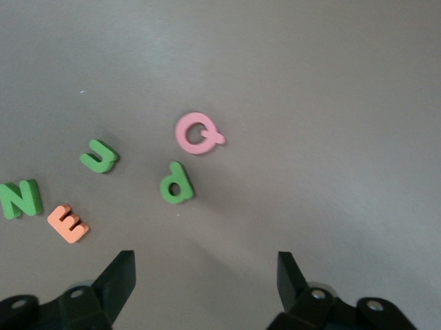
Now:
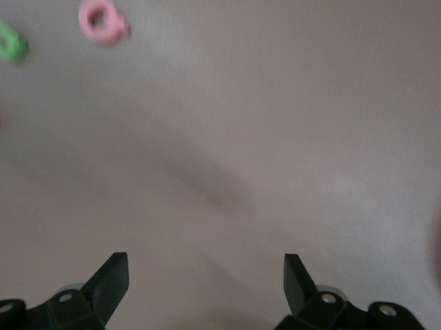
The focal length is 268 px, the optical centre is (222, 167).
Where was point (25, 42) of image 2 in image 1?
[117, 152]
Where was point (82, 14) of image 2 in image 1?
[178, 130]
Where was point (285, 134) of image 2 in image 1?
[381, 236]
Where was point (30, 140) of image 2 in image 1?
[122, 246]
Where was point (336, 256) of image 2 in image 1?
out of view
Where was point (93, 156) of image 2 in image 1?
[187, 260]
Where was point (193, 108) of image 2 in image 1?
[289, 214]
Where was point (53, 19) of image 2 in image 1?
[145, 130]
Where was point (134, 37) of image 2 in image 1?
[229, 146]
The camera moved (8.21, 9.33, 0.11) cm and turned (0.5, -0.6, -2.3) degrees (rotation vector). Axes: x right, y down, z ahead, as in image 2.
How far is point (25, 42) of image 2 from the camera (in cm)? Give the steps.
Match in image 1: (117, 152)
Lens distortion: small
Without the rotation = (117, 152) rotated by (-0.5, 0.6, 2.3) degrees = (121, 150)
Disparity in y = 150 - 42 = 108 px
Pixels from centre = 150 - 167 = -17 px
Depth = (focal length × move down - pixels from centre × move ahead) / disparity = (268 × 9.33 - (-17) × 0.11) / 108 = (2500.44 - (-1.87)) / 108 = 2502.31 / 108 = 23.2 cm
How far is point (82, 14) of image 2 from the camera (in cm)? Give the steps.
Match in image 1: (178, 130)
Lens distortion: small
Without the rotation = (178, 130) rotated by (-0.5, 0.6, 2.3) degrees = (182, 131)
Disparity in y = 131 - 14 = 117 px
Pixels from centre = 131 - 167 = -36 px
Depth = (focal length × move down - pixels from centre × move ahead) / disparity = (268 × 9.33 - (-36) × 0.11) / 117 = (2500.44 - (-3.96)) / 117 = 2504.4 / 117 = 21.4 cm
